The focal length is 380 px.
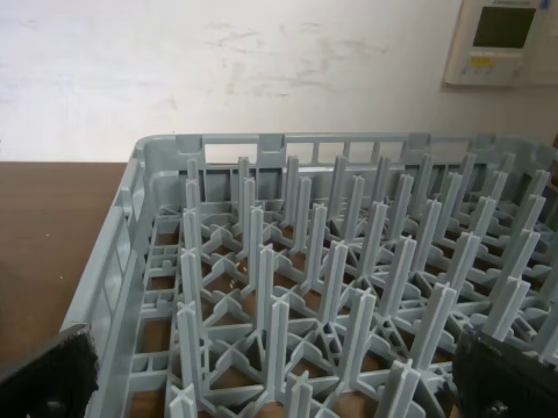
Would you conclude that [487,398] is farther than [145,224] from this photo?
No

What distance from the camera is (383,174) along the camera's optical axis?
0.476 meters

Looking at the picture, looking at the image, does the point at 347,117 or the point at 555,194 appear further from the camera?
the point at 347,117

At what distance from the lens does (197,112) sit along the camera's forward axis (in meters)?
0.584

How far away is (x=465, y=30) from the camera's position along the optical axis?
0.567 meters

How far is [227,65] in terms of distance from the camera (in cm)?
55.6

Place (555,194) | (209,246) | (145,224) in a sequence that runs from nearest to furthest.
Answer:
(145,224)
(209,246)
(555,194)

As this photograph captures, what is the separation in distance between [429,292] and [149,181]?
0.310 meters

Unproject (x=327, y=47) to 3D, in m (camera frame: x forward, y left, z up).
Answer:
(0.559, -0.071, 0.241)

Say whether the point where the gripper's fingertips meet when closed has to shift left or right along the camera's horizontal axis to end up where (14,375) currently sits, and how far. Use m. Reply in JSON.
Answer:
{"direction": "left", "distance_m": 0.046}

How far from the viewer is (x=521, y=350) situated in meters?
0.303

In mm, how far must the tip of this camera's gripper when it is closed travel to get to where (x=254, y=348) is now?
211

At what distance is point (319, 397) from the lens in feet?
0.851

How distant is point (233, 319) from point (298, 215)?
13.9 centimetres

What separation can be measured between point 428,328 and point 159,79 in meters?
0.489

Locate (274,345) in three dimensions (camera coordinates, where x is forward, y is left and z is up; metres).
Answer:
(0.242, 0.003, -0.088)

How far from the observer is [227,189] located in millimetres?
466

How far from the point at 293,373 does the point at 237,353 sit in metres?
0.044

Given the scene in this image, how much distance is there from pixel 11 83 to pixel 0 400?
0.619 metres

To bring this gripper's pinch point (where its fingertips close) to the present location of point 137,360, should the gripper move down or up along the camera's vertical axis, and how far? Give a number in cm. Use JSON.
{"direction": "down", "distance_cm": 7.8}

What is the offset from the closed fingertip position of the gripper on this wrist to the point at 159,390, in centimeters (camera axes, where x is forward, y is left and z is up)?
(16.9, 8.3, -9.4)

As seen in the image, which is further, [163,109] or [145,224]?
[163,109]

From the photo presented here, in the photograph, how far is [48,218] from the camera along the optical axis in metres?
0.452

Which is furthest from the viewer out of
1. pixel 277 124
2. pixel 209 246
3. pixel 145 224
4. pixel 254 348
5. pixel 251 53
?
pixel 277 124

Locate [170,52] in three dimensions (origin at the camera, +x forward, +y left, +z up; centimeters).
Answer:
(53.9, 15.7, 22.5)

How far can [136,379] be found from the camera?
261mm

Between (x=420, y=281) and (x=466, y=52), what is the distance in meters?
0.411
